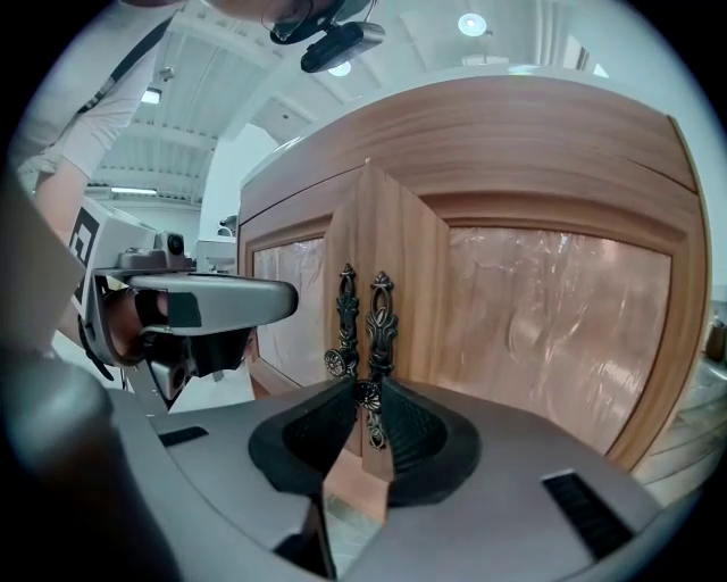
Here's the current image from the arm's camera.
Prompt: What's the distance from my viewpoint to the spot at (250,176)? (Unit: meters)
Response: 0.234 meters

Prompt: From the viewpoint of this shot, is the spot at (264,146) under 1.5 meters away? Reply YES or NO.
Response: NO

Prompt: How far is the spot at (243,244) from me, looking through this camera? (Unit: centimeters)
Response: 25.3 centimeters

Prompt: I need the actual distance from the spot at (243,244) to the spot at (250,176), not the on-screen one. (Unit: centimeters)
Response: 12.3 centimeters

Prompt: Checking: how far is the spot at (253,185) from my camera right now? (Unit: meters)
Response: 0.226 meters

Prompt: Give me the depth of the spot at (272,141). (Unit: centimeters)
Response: 308.5 centimeters

